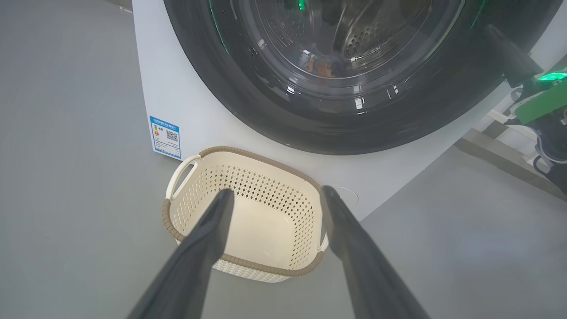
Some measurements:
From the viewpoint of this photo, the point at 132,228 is 16.3 inches away.
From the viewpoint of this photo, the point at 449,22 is 10.2 inches away.
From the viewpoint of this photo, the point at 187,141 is 18.8 inches away.
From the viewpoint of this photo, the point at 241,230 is 19.3 inches away.
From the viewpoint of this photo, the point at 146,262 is 15.1 inches away.
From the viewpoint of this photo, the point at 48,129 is 19.0 inches away.
